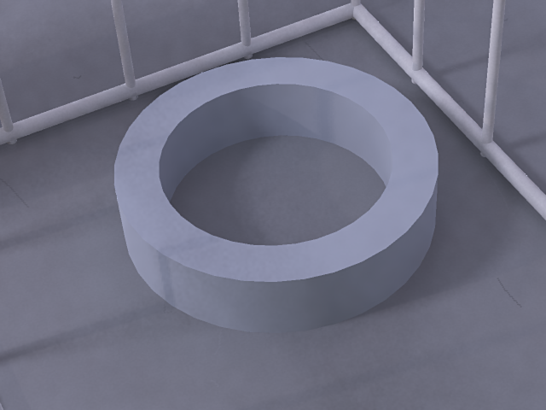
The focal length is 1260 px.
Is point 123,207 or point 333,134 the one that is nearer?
point 123,207

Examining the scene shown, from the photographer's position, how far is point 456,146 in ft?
1.459

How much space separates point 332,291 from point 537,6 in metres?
0.180

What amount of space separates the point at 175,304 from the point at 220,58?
118mm

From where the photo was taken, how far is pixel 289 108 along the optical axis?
0.444 m

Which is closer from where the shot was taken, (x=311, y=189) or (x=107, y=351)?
(x=107, y=351)

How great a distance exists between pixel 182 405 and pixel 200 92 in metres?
0.116

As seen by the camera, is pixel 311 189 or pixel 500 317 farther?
pixel 311 189

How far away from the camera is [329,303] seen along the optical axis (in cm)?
38.4

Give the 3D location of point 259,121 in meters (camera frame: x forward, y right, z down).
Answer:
(0.448, -0.005, -0.029)

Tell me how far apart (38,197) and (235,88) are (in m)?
0.078

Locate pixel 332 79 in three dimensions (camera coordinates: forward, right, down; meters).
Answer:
(0.436, 0.020, -0.043)

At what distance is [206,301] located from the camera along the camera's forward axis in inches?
15.25

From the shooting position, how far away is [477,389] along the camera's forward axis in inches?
14.61

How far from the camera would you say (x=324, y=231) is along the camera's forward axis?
1.376 feet

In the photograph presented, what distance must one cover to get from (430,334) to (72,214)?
130 millimetres

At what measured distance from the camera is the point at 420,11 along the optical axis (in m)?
0.446

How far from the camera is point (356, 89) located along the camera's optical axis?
17.02 inches

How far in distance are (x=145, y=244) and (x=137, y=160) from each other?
3.6cm

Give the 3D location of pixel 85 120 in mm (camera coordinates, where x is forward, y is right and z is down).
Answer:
(465, -69, -31)

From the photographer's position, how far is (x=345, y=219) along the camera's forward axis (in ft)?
1.386
